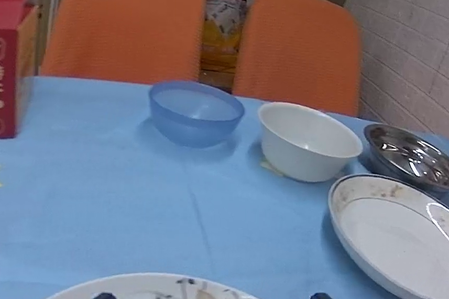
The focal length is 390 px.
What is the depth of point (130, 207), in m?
0.298
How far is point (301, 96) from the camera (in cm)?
100.4
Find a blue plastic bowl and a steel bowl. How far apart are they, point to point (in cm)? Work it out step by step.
Blue plastic bowl: pixel (209, 125), depth: about 36.0 cm
Steel bowl: pixel (430, 167), depth: about 45.9 cm
Offset in the image plane: about 28.0 cm
Depth offset = 45.9 - 36.0 = 9.9 cm
Total distance = sqrt(offset in the image plane^2 + depth offset^2) = sqrt(28.0^2 + 9.9^2) = 29.7 cm
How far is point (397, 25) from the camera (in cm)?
105.3
